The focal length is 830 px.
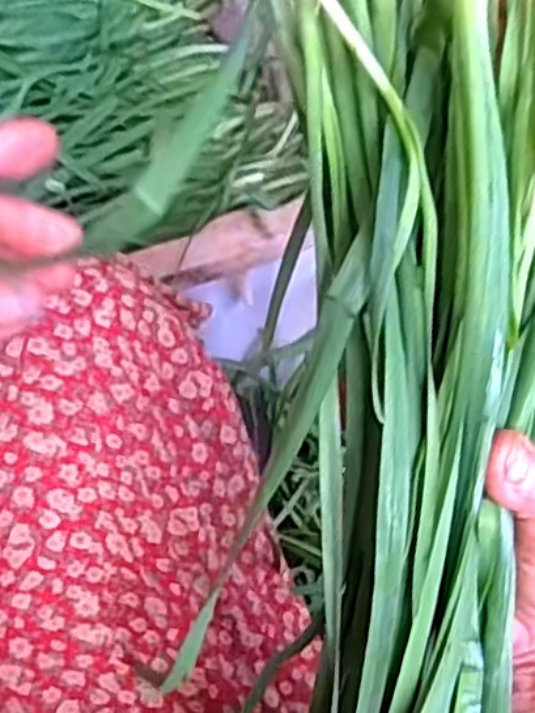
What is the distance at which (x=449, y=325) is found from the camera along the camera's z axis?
255mm

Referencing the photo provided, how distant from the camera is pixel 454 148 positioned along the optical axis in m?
0.259

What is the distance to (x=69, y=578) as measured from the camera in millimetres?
406

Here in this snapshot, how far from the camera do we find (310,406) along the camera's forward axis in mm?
262

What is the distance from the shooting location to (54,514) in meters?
0.408

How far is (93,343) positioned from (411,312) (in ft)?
0.711

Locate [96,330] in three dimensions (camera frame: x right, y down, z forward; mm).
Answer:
(-85, -9, 430)

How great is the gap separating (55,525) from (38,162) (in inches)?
7.45

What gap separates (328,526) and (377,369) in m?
0.056

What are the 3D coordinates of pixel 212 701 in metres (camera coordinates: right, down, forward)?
(-0.030, 0.186, 0.421)

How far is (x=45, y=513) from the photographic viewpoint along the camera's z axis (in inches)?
16.06

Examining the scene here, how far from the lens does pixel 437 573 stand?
25.4 cm

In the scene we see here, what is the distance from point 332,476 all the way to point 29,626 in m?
0.217

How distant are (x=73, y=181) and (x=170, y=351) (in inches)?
7.38

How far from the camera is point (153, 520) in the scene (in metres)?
0.428

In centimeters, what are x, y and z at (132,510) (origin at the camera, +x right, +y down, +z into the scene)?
(-6.9, 8.1, 42.3)

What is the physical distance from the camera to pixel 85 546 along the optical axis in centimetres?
41.0
